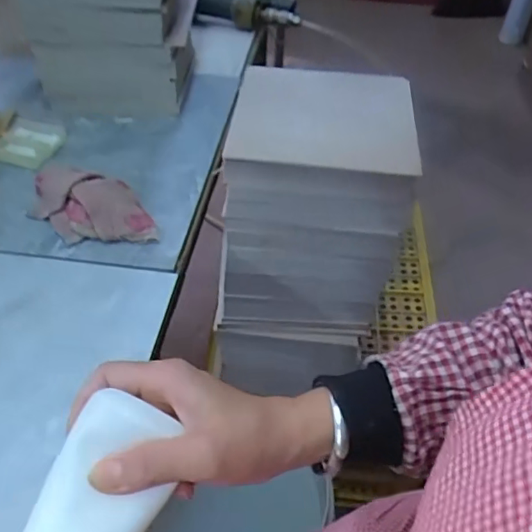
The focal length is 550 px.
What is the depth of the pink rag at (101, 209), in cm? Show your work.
Edges: (28, 213), (158, 239)
Actual span: about 13.8 cm
Span in the image = sqrt((158 - 28)^2 + (239 - 213)^2) = 133 px
Distance from the camera = focal length * actual span / span in the image = 550 * 13.8 / 133 = 57.1 cm
